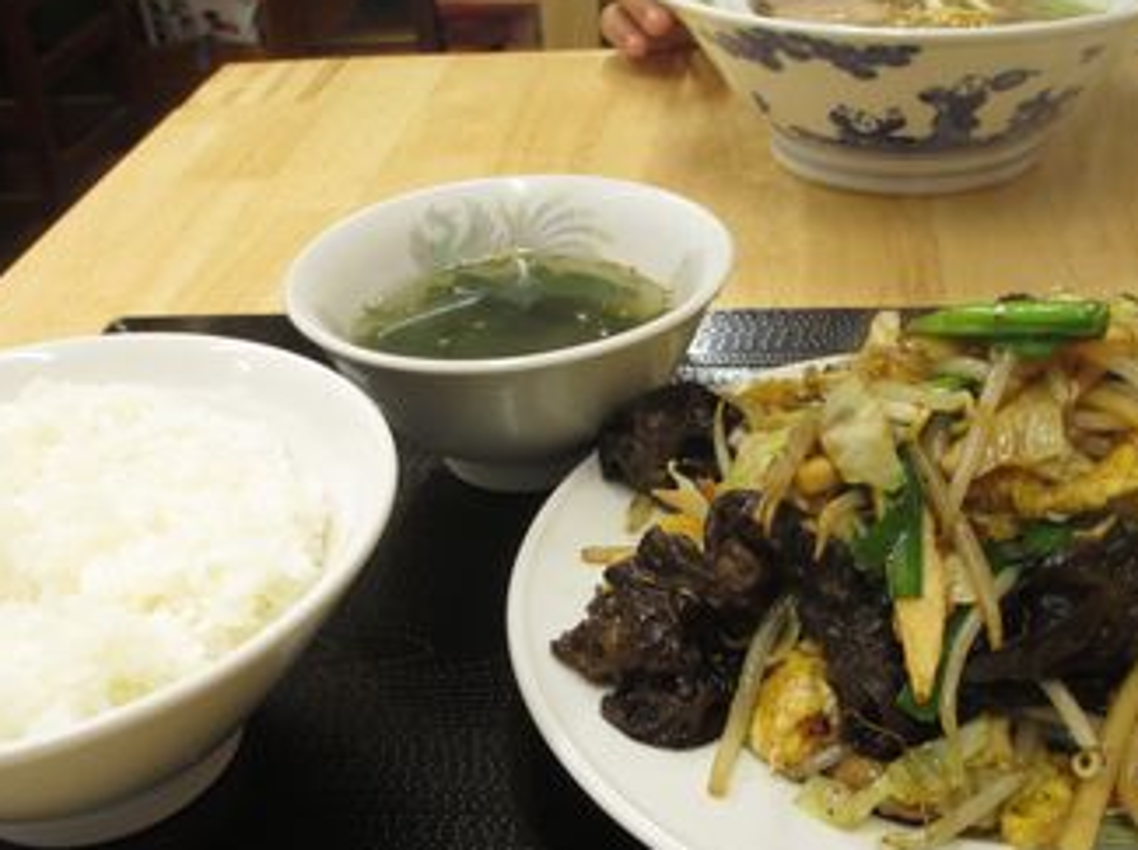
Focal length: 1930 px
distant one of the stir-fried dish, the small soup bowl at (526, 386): small soup bowl
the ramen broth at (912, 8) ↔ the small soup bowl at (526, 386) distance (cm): 30.4
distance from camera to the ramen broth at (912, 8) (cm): 72.0
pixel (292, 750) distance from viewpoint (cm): 46.8
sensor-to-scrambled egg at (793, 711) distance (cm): 43.1
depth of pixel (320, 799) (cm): 45.4
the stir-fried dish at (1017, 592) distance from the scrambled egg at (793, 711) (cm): 5.6
